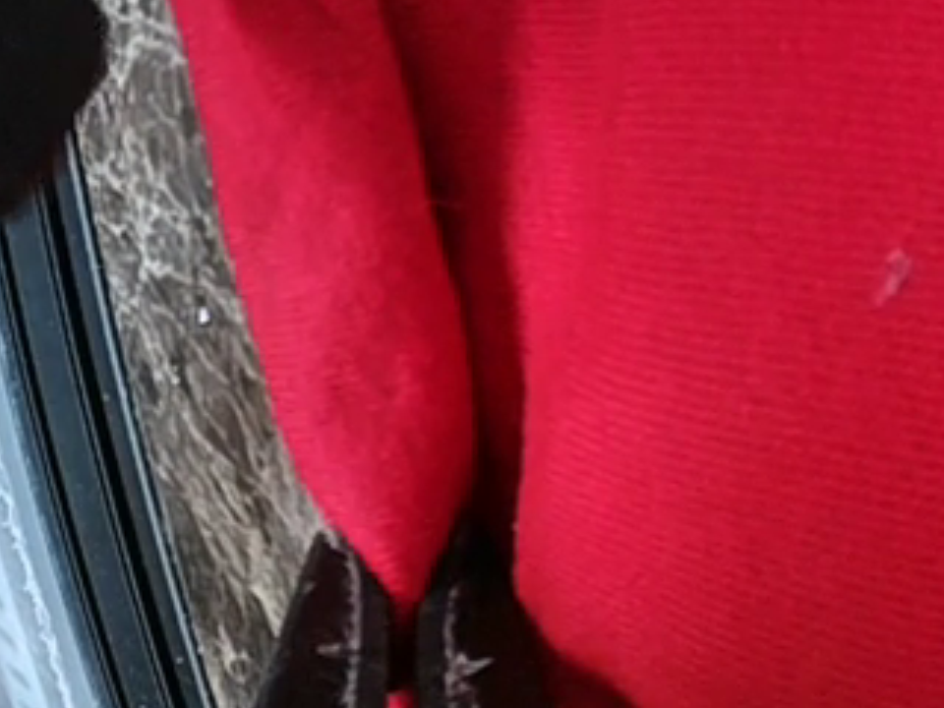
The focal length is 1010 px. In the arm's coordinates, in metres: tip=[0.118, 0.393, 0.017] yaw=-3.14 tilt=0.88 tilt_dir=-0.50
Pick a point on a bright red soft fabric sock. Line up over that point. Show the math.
Bright red soft fabric sock: at (848, 246)
Where the gripper would land: (408, 586)
Offset right in the picture ≈ 0.033 m
Offset up in the picture ≈ 0.035 m
Picture right, in the arm's axes = (cos(yaw), sin(yaw)) = (cos(-3.14), sin(-3.14)) = (-1.000, -0.002)
Picture up, in the arm's axes = (-sin(yaw), cos(yaw)) = (0.002, -1.000)
Move = offset right × picture right + offset up × picture up = 0.033 × (-1.000, -0.002) + 0.035 × (0.002, -1.000) = (-0.033, -0.035) m
Goal = tip + move = (0.118, 0.393) + (-0.033, -0.035) = (0.085, 0.358) m
Distance to move = √((-0.033)² + (-0.035)²) = 0.048 m
Lined up to begin with (within 0.02 m)? 0.048 ≥ 0.02, so no
